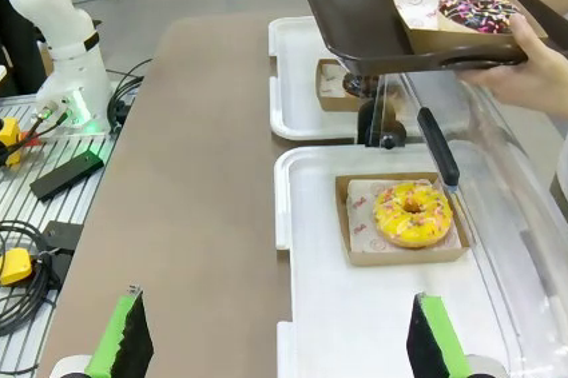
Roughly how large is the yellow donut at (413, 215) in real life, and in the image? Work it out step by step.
Real size ≈ 9.2 cm
Edges: (374, 215), (452, 215)
Size in pixels = 452 − 374 = 78 px
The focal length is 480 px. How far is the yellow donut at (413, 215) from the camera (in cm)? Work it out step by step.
Depth = focal length × real size / size in pixels = 480 × 9.2 / 78 = 56.6 cm
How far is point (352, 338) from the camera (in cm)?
45.2
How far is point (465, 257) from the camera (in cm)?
51.3
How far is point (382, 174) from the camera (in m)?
0.604
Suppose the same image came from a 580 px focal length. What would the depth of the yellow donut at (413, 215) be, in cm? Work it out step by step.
Depth = focal length × real size / size in pixels = 580 × 9.2 / 78 = 68.4 cm
